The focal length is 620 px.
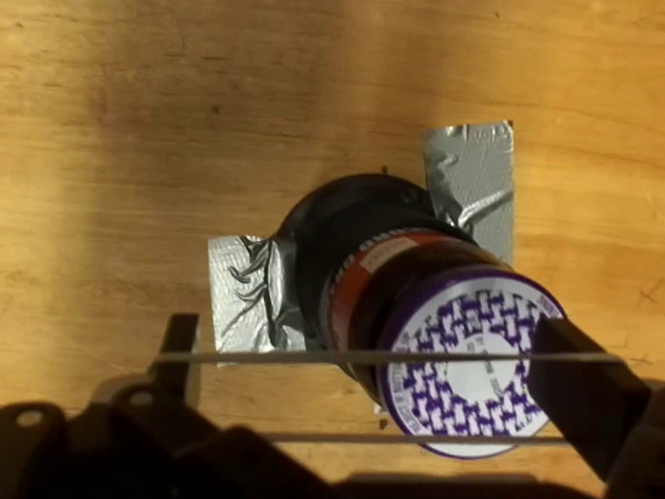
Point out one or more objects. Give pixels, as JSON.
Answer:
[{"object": "rubber band", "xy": [265, 358]}]

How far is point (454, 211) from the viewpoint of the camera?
341 mm

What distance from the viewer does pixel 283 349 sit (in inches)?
13.30

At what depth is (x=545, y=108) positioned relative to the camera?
341 mm

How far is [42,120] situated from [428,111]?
0.192m

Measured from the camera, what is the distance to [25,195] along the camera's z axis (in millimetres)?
292

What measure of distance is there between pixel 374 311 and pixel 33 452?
0.145 metres

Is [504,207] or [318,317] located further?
[504,207]

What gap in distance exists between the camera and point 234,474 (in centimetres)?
8.4

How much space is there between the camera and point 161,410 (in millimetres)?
104

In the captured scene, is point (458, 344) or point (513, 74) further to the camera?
point (513, 74)

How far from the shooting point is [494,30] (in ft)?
1.068

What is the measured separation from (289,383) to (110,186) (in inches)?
5.65

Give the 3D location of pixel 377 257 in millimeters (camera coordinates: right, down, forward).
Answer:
(17, 3, 242)

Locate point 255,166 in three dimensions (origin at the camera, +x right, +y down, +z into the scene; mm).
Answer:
(-40, -42, 314)

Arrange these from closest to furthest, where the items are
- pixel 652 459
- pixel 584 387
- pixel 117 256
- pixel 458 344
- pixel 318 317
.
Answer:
pixel 652 459, pixel 584 387, pixel 458 344, pixel 318 317, pixel 117 256

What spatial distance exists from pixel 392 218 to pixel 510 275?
84mm

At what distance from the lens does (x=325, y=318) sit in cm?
26.8
